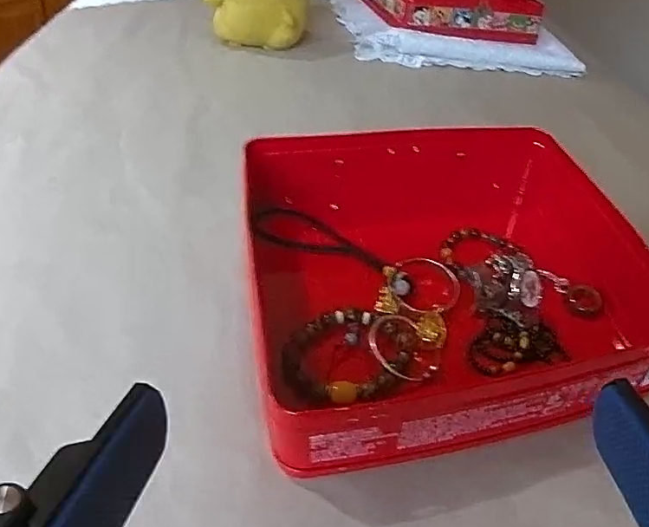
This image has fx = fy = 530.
<question>Estimate depth: the closed red decorated box near (449,6). Reply in plain English.</question>
<answer>Roughly 675 millimetres from the viewpoint.</answer>
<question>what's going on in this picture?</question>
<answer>an open red container holding beaded bracelets and other jewelry sits on a pale surface, with a yellow object and a red decorated box behind it and two dark gripper fingers at the edges.</answer>
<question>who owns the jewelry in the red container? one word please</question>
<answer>unknown</answer>
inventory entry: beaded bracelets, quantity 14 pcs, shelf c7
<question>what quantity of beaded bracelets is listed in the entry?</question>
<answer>14 pcs</answer>
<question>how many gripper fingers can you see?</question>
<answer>there are two gripper fingers in view.</answer>
